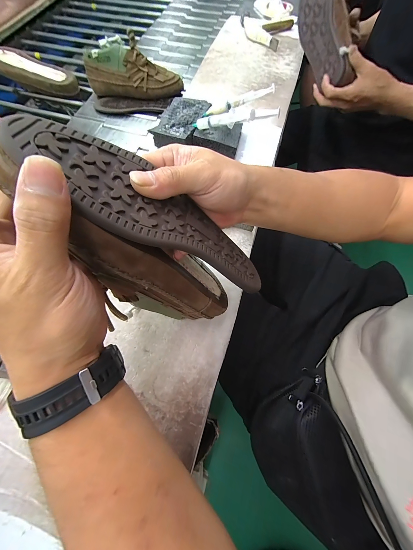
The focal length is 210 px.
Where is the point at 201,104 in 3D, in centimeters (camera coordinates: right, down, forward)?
(-1.0, -35.4, 44.0)

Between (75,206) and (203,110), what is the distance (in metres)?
0.438

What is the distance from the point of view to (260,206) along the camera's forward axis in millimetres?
239

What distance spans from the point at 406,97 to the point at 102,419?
2.444ft

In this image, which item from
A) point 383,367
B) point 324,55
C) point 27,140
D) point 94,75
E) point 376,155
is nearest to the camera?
point 27,140

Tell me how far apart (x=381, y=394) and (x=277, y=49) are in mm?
838

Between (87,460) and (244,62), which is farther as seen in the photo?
(244,62)

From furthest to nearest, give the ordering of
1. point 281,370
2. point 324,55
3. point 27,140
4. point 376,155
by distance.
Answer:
point 376,155
point 324,55
point 281,370
point 27,140

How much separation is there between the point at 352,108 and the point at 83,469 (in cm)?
74.6

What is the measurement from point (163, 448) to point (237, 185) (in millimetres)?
228

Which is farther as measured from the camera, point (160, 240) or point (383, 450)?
point (383, 450)

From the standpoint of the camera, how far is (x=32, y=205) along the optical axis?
10.3 centimetres

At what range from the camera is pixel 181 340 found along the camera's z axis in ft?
0.975

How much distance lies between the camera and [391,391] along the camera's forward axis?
233 millimetres

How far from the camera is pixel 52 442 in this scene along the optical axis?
12.0 centimetres

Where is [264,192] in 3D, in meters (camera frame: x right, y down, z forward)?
(0.063, -0.089, 0.229)

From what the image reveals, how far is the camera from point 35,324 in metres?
0.112

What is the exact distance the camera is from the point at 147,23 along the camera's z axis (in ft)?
2.614

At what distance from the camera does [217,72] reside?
1.804 feet

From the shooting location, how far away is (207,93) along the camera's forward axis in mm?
529

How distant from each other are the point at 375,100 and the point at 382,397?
59.5 cm

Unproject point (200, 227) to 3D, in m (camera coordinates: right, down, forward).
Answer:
(-0.005, -0.046, 0.205)

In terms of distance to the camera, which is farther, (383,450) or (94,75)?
(94,75)
